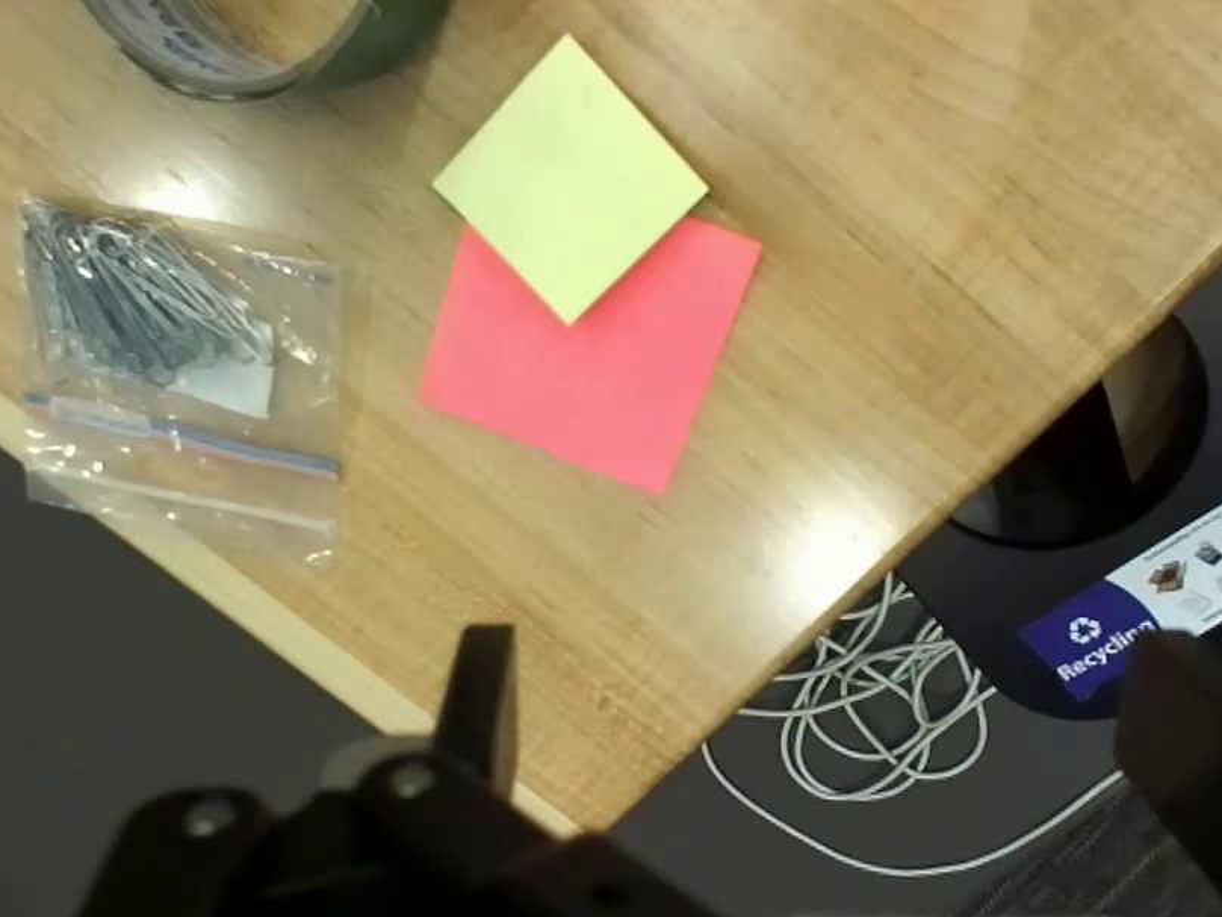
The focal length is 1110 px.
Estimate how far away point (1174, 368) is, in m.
0.748
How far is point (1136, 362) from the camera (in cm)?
77.9
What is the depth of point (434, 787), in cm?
11.2
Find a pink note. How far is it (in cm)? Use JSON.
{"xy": [587, 388], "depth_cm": 31.1}
